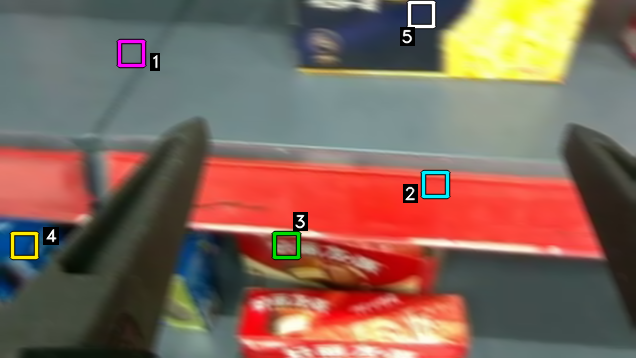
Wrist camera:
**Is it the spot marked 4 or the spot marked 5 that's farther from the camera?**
The spot marked 4

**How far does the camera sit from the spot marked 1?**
Roughly 12.3 in

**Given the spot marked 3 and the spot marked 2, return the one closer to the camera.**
The spot marked 2

